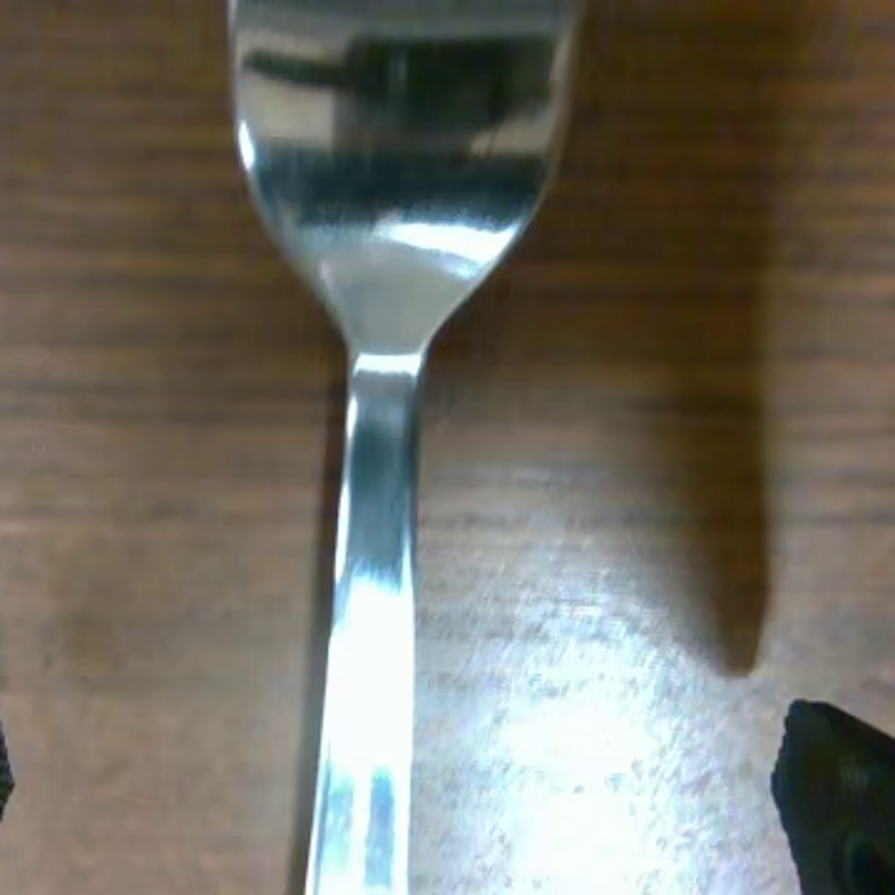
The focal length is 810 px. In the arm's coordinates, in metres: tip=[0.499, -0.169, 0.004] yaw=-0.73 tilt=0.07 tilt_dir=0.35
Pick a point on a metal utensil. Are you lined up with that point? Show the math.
Metal utensil: at (399, 90)
Spot straight below the gripper: (380, 698)
Offset right in the picture ≈ 0.002 m
Offset up in the picture ≈ 0.070 m
Picture right, in the arm's axes = (cos(yaw), sin(yaw)) = (cos(-0.73), sin(-0.73)) = (0.745, -0.667)
Picture up, in the arm's axes = (-sin(yaw), cos(yaw)) = (0.667, 0.745)
Move = offset right × picture right + offset up × picture up = 0.002 × (0.745, -0.667) + 0.070 × (0.667, 0.745) = (0.048, 0.051) m
Target = tip + move = (0.499, -0.169) + (0.048, 0.051) = (0.547, -0.118) m
Length of the move = √(0.048² + 0.051²) = 0.070 m
Lined up (within 0.02 m)? 0.070 ≥ 0.02, so no
